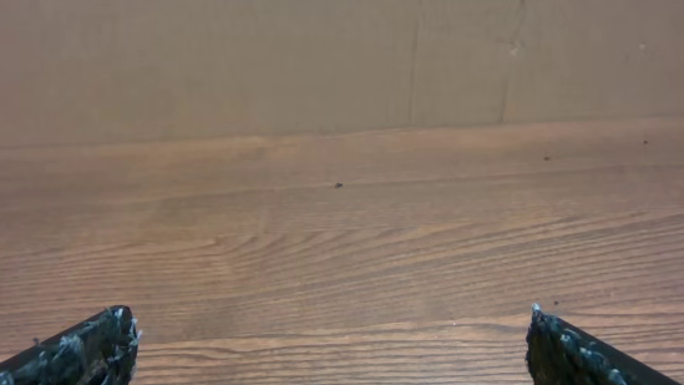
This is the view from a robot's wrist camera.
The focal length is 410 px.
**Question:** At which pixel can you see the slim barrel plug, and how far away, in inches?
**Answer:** I'd need a view that shows the slim barrel plug, and this one doesn't.

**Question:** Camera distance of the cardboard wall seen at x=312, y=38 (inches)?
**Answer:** Around 21.9 inches.

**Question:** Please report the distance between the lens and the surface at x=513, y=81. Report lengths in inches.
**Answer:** Around 24.0 inches.

